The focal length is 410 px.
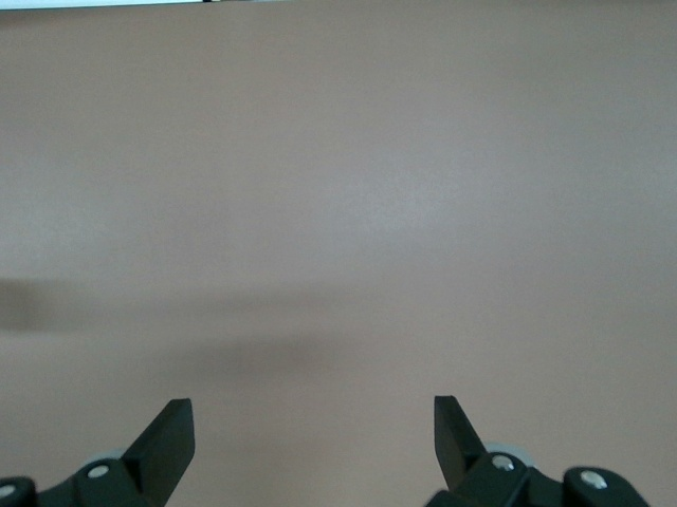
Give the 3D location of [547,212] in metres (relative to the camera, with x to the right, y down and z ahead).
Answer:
(0.303, -0.062, 0.598)

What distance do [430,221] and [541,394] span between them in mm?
307

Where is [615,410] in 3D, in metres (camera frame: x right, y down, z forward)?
(0.410, 0.233, 0.606)

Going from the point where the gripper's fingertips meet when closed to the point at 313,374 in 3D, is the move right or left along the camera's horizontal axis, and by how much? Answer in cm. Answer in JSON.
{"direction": "left", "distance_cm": 2.9}

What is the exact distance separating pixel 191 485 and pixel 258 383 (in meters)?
0.18

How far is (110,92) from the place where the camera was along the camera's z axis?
0.59 metres

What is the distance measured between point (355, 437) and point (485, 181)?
424 mm

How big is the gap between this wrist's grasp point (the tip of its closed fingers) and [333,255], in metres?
0.44

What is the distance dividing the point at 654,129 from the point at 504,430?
0.50 metres

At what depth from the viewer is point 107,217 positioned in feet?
1.95

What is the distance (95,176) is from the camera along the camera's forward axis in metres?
0.59

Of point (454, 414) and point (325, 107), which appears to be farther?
point (325, 107)

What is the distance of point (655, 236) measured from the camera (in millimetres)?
599

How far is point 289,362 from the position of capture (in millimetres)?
602

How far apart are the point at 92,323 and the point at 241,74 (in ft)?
1.40

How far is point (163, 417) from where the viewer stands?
133 millimetres

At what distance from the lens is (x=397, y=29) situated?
0.59m

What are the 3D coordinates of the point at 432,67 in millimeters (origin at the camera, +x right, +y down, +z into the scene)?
(132, -273, 591)

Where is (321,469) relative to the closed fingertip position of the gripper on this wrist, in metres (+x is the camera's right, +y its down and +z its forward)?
(-0.019, 0.260, 0.442)

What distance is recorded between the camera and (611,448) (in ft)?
1.99

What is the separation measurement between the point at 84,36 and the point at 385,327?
0.61 m

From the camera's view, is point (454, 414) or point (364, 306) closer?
point (454, 414)

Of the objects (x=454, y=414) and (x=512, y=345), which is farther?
(x=512, y=345)

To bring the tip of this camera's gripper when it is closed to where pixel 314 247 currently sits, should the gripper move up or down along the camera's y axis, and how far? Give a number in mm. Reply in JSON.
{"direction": "up", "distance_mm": 71}

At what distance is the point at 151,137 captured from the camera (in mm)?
592
